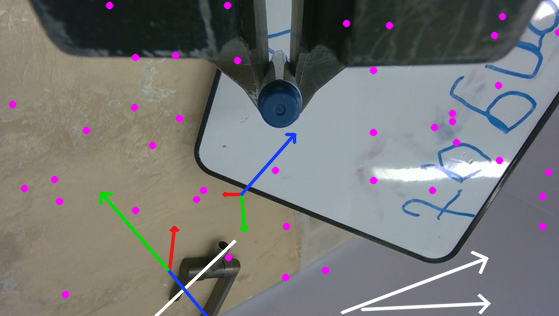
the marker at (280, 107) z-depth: 9.8 cm
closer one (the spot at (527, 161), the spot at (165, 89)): The spot at (165, 89)
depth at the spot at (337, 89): 28.2 cm
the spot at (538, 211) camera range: 73.7 cm
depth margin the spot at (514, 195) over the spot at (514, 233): 10.4 cm
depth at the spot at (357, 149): 30.3 cm
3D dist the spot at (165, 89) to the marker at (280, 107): 22.4 cm
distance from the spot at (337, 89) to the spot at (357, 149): 6.7 cm
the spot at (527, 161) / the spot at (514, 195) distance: 10.9 cm
